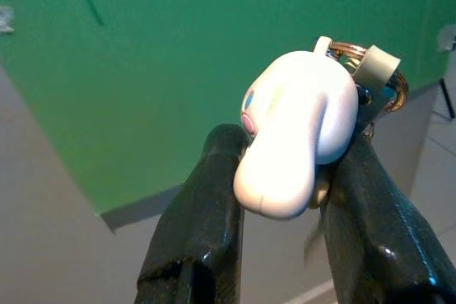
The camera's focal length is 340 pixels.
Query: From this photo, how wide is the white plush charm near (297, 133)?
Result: About 2.7 centimeters.
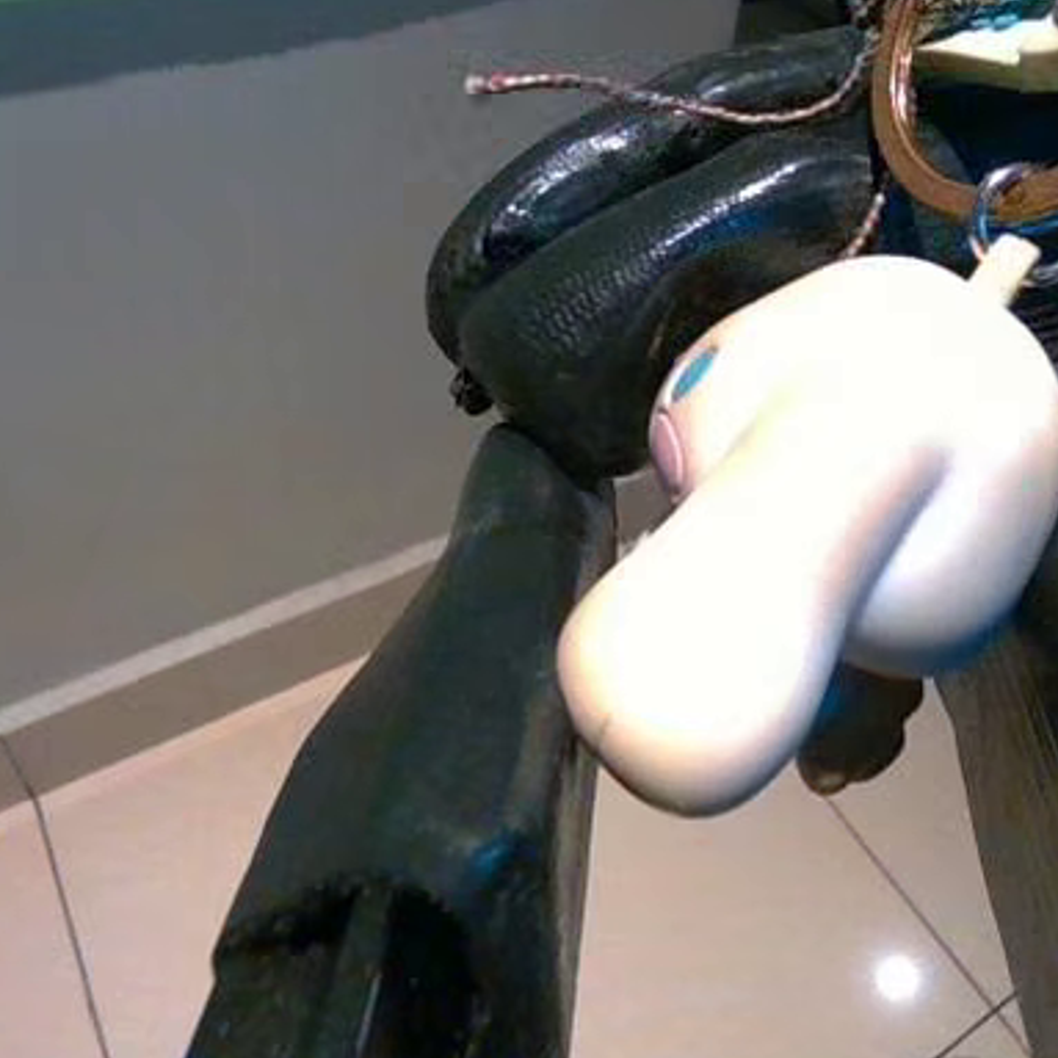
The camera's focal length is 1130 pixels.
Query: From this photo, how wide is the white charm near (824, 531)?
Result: About 3.7 centimeters.
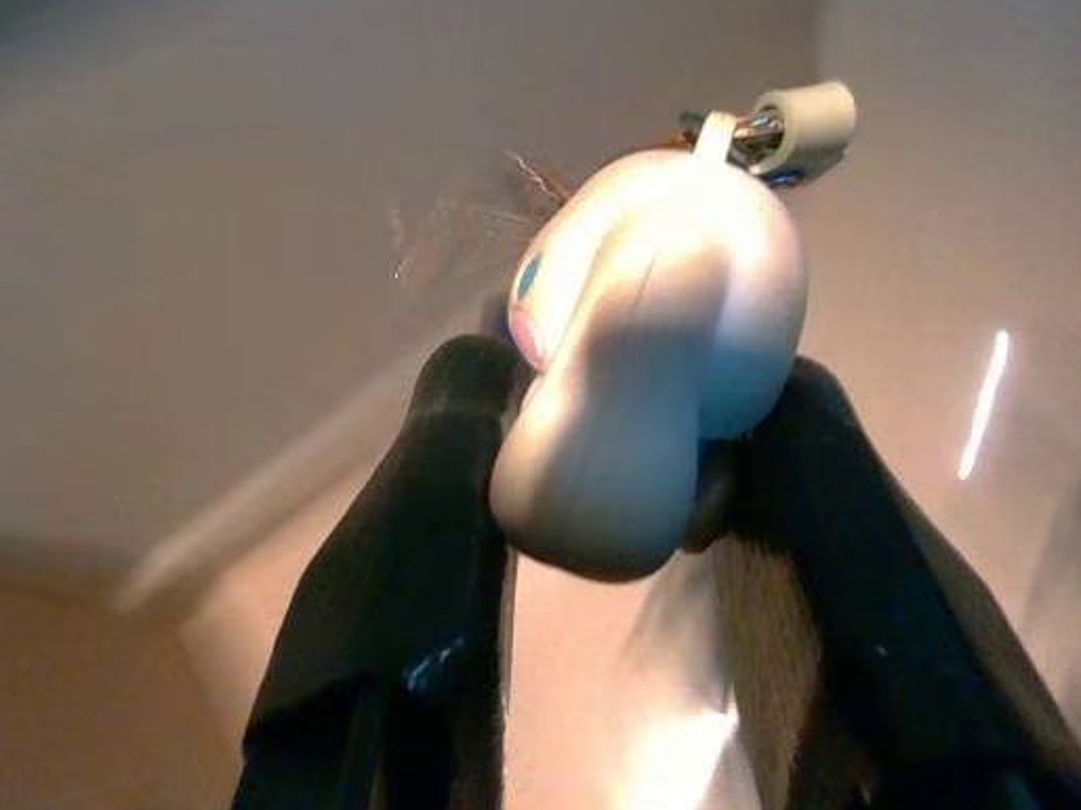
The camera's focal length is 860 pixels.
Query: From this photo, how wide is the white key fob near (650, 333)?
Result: About 2.5 centimeters.
